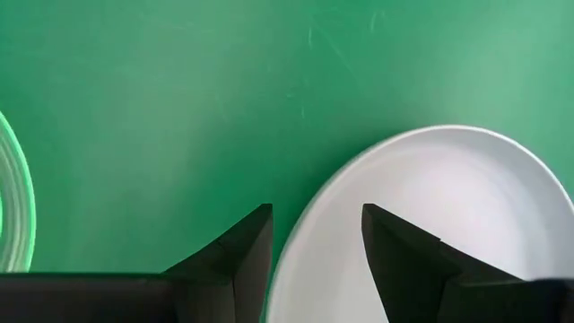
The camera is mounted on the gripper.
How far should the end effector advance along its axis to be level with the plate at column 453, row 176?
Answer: Approximately 0.058 metres.
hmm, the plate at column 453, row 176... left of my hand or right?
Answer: Right, as far as I can tell.
